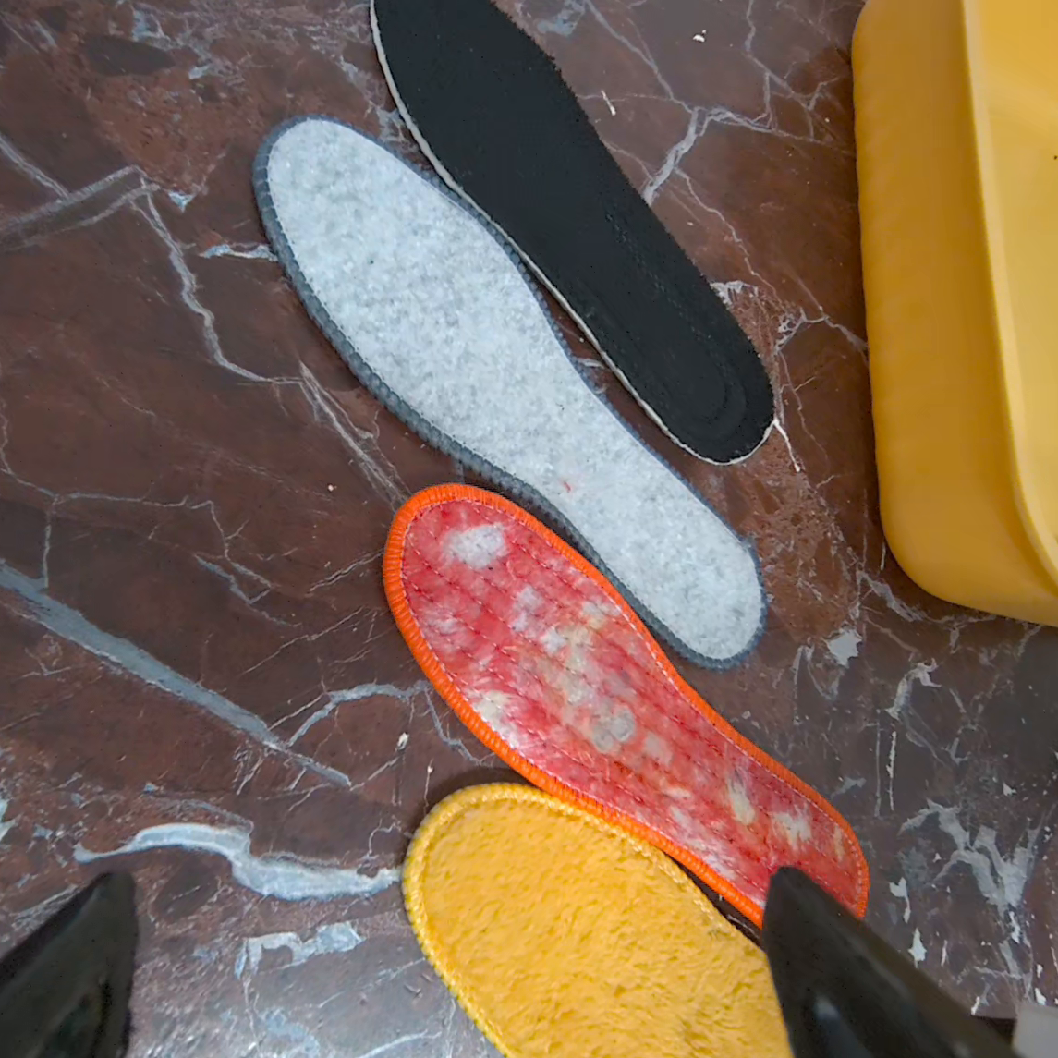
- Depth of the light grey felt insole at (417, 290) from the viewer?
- roughly 9.1 inches
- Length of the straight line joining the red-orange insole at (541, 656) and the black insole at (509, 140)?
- roughly 7.7 inches
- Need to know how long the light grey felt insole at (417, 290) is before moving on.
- roughly 9.9 inches
